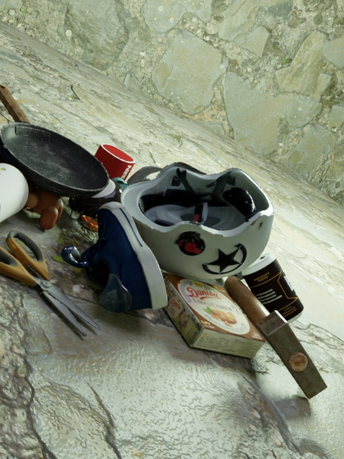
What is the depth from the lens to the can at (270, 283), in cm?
110.9
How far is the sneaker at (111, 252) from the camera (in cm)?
90.9
